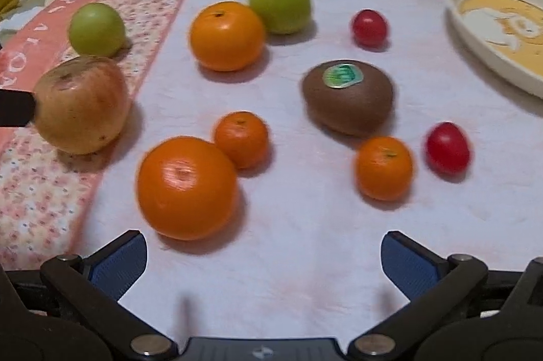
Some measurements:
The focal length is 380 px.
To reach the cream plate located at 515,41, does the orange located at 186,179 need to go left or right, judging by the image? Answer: right
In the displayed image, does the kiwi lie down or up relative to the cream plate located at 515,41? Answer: down
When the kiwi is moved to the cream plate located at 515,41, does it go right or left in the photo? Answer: right
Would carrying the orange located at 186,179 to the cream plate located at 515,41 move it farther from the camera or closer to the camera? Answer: farther
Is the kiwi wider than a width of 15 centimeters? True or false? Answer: False
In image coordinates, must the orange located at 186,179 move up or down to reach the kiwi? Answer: up
